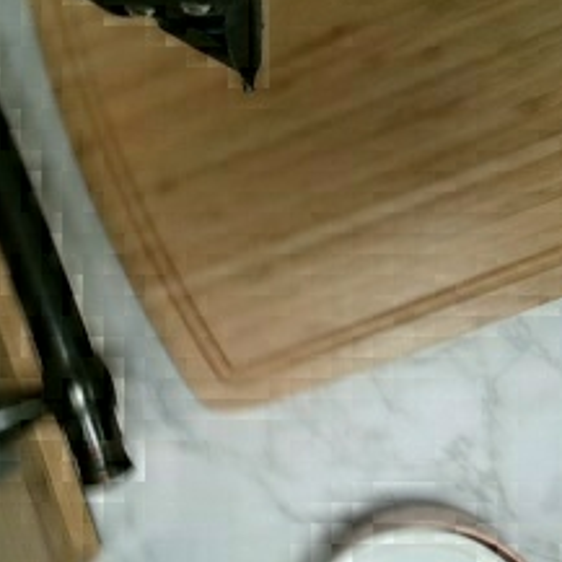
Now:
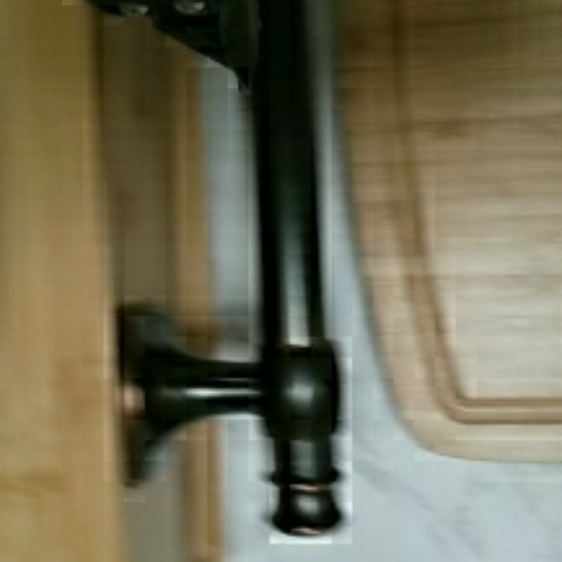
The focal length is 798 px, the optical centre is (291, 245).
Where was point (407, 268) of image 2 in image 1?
[169, 289]
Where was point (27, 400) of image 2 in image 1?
out of view
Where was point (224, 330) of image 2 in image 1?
hidden
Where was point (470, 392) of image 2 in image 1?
[237, 362]
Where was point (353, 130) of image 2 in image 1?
[106, 207]
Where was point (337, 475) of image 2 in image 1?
[119, 438]
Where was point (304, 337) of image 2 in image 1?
[69, 354]
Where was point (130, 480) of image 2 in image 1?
out of view
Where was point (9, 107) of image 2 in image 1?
out of view
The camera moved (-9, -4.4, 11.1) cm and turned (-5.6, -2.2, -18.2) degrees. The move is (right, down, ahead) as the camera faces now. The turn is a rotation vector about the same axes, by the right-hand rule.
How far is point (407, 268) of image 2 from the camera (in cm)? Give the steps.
In image 1: (169, 289)
Lens distortion: small
With the camera's turn undone = (169, 289) rotated by (5.6, 2.2, 18.2) degrees = (204, 177)
Disparity in x = 204 - 407 = -203 px
Pixels from centre = 204 - 291 = -87 px
Depth = (focal length * move right - pixels from centre * move ahead) / disparity = (798 * (-9) - (-87) * 11.1) / (-203) = (-7182 - (-965.7)) / (-203) = -6216.3 / (-203) = 30.6 cm
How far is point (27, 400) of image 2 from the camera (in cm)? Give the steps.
In image 1: out of view, so can't triangulate
Depth by eye ≈ 20.1 cm
